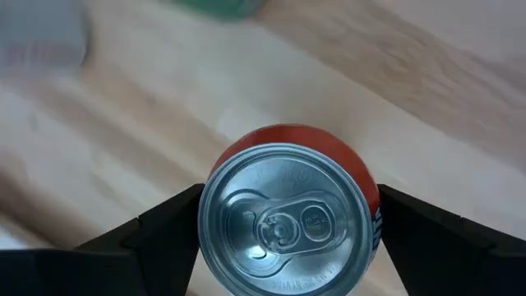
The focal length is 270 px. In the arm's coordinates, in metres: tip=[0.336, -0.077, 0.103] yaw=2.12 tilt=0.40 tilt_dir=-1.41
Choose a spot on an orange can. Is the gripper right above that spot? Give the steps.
Orange can: at (289, 215)
Spot straight below the gripper: (290, 197)
Error right in the picture ≈ 0.007 m
Error up in the picture ≈ 0.004 m
Picture right, in the arm's axes = (cos(yaw), sin(yaw)) = (cos(2.12), sin(2.12)) = (-0.522, 0.853)
Picture up, in the arm's axes = (-sin(yaw), cos(yaw)) = (-0.853, -0.522)
Move = error right · picture right + error up · picture up = 0.007 · (-0.522, 0.853) + 0.004 · (-0.853, -0.522) = (-0.007, 0.004) m
New position = tip + move = (0.336, -0.077) + (-0.007, 0.004) = (0.329, -0.073) m
Distance to move = √((-0.007)² + 0.004²) = 0.008 m
Lined up (within 0.02 m)? 0.008 < 0.02, so yes
